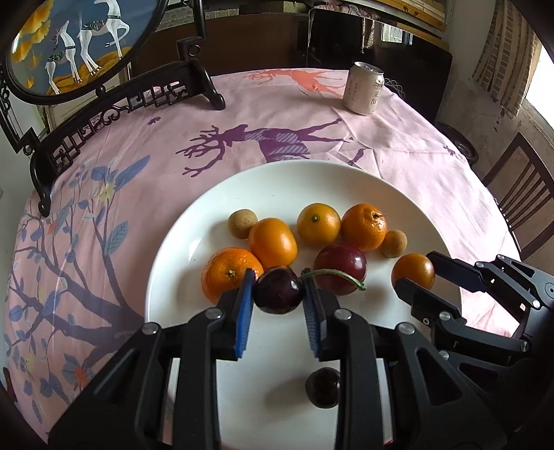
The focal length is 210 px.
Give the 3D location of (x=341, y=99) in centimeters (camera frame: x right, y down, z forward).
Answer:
(12.6, -23.5, 35.5)

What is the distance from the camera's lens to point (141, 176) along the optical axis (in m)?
0.226

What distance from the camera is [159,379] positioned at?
49 millimetres

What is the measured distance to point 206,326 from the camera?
70 mm

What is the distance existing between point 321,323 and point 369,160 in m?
0.228

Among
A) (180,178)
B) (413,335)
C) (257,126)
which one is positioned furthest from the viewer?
(257,126)

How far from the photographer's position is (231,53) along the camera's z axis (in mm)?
738

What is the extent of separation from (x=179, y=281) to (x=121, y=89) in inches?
13.08

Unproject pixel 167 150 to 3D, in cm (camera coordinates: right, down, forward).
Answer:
(-15.1, -9.6, 25.4)

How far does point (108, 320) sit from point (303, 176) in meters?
0.237

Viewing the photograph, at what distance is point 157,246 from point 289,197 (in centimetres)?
13.5

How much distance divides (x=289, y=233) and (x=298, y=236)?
0.096ft

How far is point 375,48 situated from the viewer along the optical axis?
60.89 inches

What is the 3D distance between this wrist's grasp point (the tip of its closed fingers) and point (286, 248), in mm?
26

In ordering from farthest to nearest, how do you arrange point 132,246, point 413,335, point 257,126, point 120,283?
point 257,126 > point 132,246 > point 120,283 > point 413,335

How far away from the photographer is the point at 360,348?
0.058 metres

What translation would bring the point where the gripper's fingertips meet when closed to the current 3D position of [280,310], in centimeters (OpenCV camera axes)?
(0.2, 1.5, -2.2)

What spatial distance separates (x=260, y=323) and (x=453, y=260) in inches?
6.10

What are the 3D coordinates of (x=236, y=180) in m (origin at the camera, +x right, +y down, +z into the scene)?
(-0.035, -0.035, 0.183)

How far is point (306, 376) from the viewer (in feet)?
0.407

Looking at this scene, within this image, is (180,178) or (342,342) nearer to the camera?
(342,342)

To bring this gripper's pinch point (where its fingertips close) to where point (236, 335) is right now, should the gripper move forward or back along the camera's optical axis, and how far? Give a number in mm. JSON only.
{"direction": "back", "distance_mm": 60}

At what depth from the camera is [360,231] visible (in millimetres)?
157

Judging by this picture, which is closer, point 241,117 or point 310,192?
point 310,192

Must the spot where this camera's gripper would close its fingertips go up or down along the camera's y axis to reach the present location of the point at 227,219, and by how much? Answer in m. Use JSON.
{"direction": "up", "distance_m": 0.035}

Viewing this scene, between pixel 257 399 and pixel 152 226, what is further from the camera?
pixel 152 226

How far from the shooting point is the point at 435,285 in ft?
0.485
